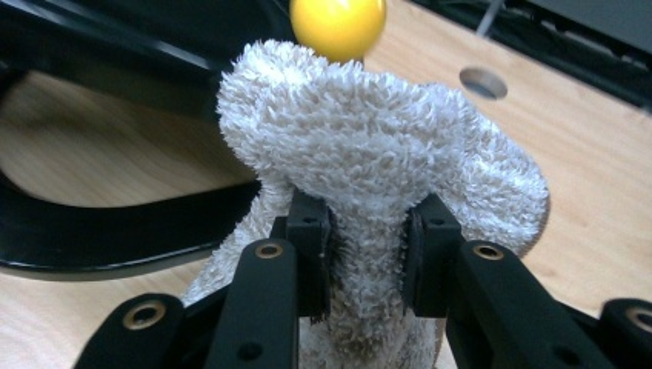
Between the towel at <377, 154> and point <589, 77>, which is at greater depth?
point <589, 77>
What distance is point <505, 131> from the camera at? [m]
0.296 m
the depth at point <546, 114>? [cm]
31.9 cm
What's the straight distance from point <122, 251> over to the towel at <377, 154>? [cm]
16.8 cm
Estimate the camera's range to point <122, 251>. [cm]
18.6 cm
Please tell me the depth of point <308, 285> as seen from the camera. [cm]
7.8 cm
